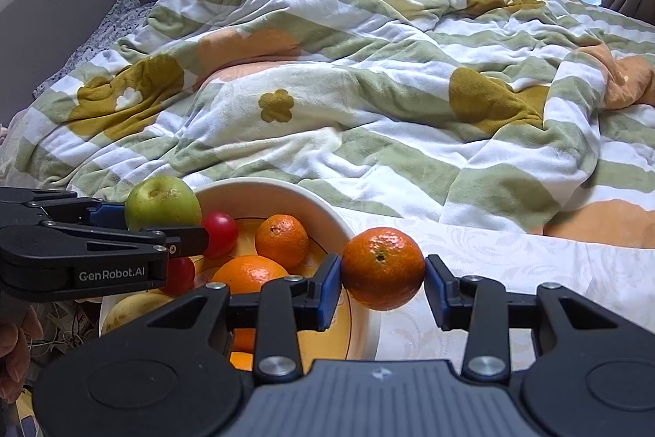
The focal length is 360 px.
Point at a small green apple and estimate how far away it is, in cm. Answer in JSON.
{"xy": [161, 200], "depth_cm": 18.5}
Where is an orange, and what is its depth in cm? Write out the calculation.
Location: (382, 263)
Edges: (341, 268), (424, 268)
Apparent size = 424 - 341 = 83 px
Actual size ≈ 3.0 cm
Depth = focal length · actual size / apparent size = 360 · 3.0 / 83 = 13.0 cm
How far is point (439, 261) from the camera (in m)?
0.126
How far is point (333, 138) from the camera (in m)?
0.560
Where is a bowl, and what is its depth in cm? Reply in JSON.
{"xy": [249, 200], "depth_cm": 23.8}
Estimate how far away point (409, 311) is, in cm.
20.8
